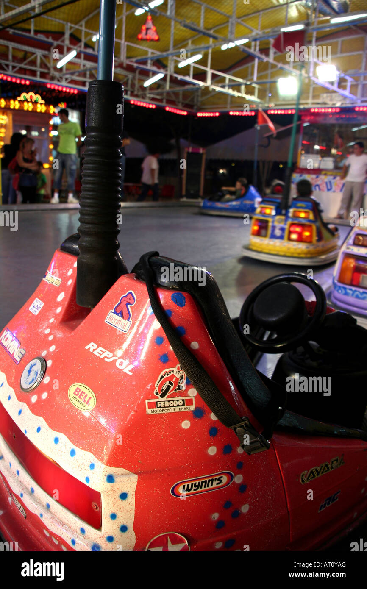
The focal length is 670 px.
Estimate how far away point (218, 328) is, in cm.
170.9
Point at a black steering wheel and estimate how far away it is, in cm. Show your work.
Position in the image: (282, 312)
Endpoints: (244, 338), (320, 286)
Apparent size = √((320 − 244)² + (338 − 286)²) = 92 px
Physical size ≈ 29.0 cm
Distance = focal length × physical size ÷ apparent size = 670 × 29.0 ÷ 92 = 211.2 cm
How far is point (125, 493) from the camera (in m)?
1.597
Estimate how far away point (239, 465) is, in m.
1.693
